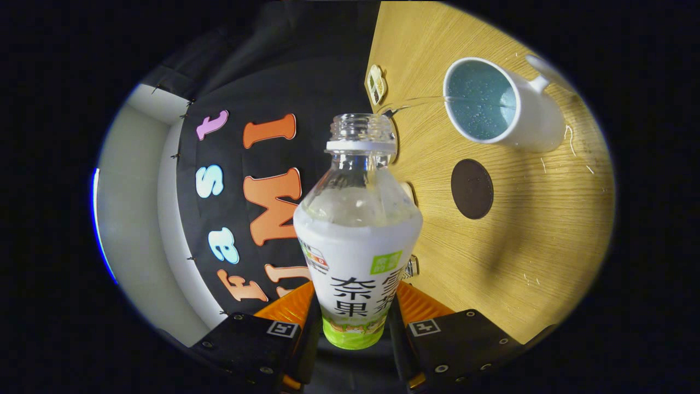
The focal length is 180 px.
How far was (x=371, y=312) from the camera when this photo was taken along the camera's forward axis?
0.090 metres

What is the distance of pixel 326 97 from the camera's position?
66.7cm

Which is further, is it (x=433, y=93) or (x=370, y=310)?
(x=433, y=93)

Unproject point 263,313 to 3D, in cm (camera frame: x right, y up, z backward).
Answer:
(-5.4, -7.5, -7.7)

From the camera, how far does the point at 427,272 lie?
37.7 centimetres

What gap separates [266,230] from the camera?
68.6 centimetres

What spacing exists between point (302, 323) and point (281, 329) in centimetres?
1.6

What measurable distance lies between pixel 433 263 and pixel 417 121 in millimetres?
343

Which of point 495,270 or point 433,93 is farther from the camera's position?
point 433,93

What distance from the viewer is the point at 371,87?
1.584 feet

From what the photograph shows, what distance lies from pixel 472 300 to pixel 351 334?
0.231 meters

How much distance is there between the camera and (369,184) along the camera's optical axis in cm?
7.2

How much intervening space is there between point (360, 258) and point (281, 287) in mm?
843

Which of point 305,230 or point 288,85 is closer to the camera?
point 305,230

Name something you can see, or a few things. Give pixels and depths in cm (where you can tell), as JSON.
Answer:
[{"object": "uncapped clear bottle", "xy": [358, 241]}, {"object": "wooden table", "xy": [536, 219]}, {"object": "round dark coaster", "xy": [472, 189], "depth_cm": 21.3}, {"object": "white cup", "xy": [502, 104]}]

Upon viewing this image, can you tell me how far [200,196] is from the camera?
67.0 cm

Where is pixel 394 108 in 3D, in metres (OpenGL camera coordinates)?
(0.103, 0.287, -0.398)

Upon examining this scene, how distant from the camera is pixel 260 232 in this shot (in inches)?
27.00
